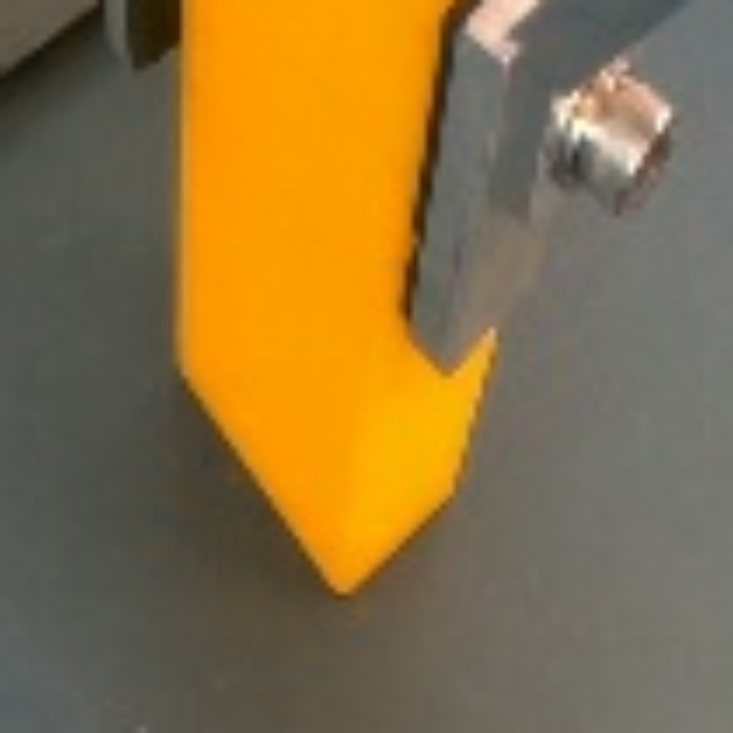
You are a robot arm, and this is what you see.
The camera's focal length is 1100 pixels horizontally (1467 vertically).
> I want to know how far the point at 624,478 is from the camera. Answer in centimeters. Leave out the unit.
20.7
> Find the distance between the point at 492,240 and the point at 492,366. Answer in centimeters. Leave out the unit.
9.2
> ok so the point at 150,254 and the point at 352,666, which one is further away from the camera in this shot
point at 150,254
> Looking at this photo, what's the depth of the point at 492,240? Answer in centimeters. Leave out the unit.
12.4
